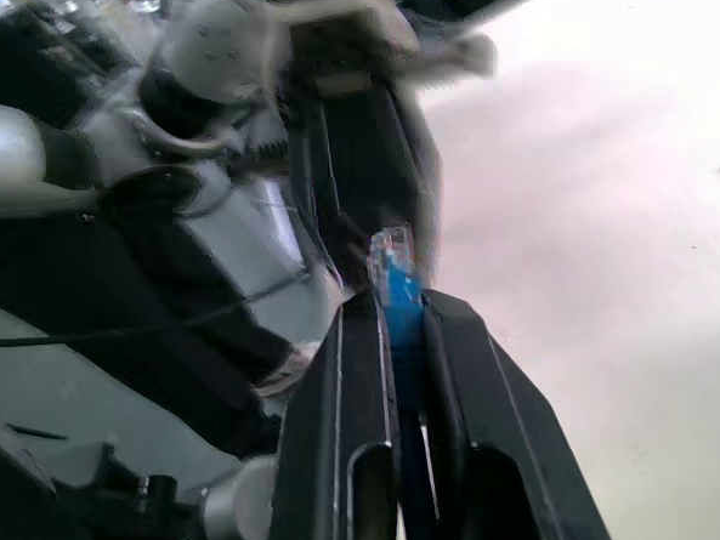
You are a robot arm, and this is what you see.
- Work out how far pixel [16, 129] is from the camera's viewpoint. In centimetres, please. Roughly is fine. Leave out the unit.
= 27
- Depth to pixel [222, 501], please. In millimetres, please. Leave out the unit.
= 388
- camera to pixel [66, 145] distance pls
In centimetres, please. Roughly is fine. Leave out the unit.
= 29
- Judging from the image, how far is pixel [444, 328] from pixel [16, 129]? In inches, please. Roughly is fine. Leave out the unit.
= 12
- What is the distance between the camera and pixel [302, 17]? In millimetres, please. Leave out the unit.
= 132
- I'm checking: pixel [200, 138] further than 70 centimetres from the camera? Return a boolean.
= false
